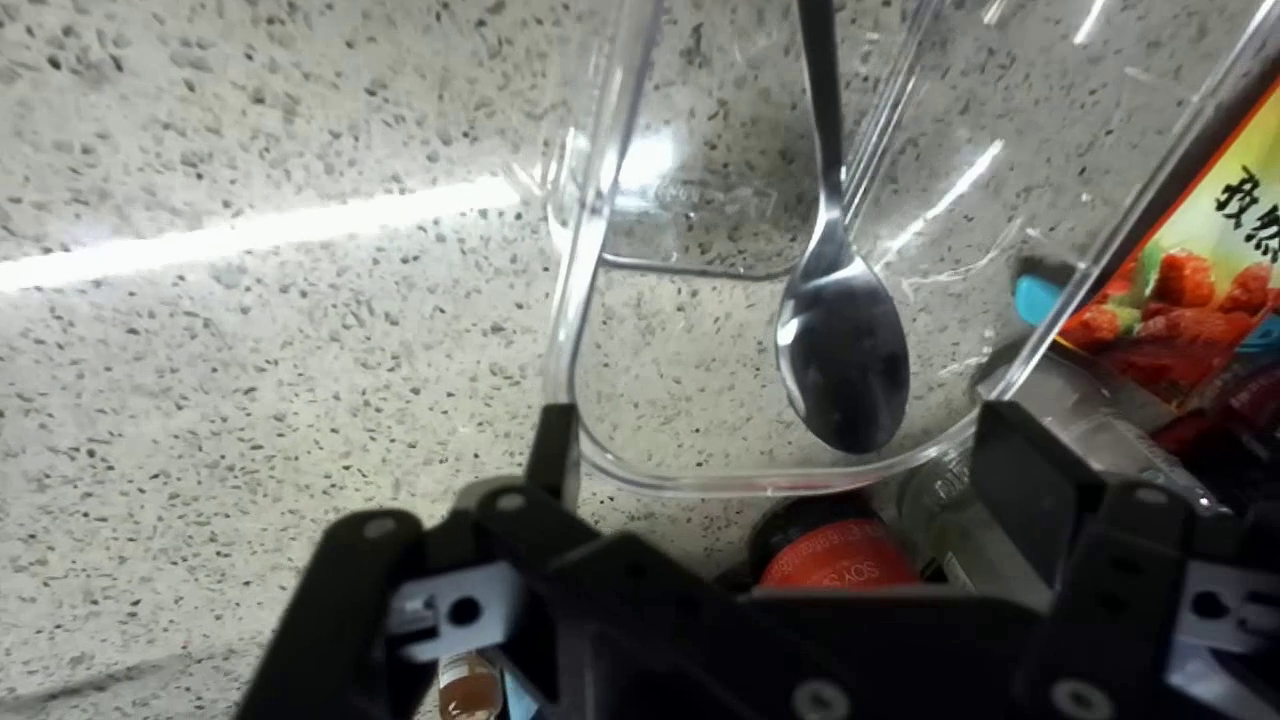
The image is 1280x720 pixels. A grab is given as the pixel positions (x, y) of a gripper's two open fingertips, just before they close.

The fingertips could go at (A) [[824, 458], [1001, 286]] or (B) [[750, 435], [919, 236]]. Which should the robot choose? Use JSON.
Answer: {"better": "B", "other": "misses"}

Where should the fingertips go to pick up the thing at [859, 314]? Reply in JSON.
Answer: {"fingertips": [[747, 401], [909, 282]]}

